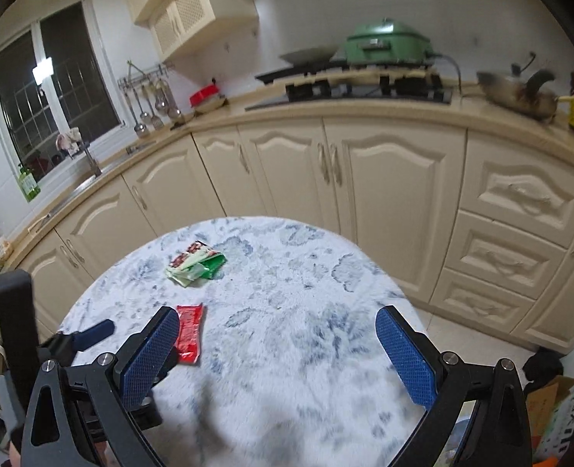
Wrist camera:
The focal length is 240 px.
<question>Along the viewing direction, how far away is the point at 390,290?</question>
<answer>20.3cm</answer>
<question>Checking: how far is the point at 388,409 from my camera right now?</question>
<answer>12.1cm</answer>
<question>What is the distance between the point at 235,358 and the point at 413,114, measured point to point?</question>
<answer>55.9cm</answer>
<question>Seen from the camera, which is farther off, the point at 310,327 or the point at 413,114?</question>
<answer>The point at 413,114</answer>
